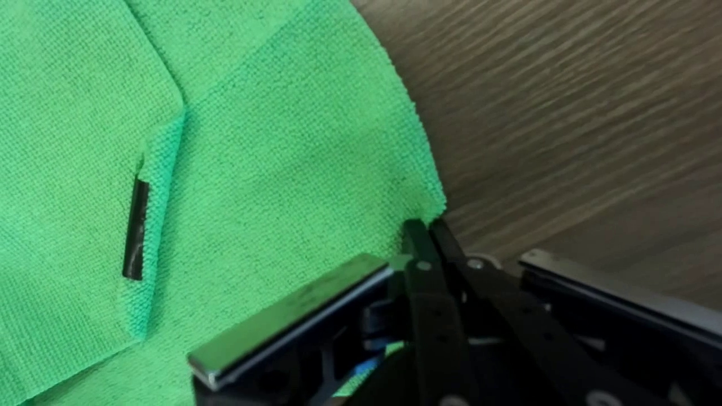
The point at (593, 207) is 0 millimetres above the table.
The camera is 178 millimetres above the table.
